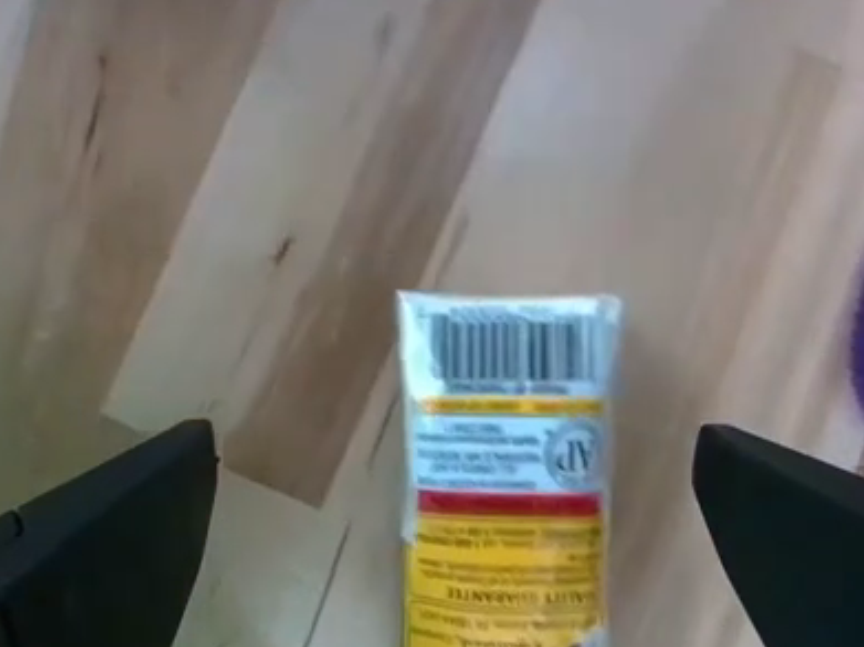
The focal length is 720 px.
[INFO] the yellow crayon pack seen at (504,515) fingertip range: 0.013m
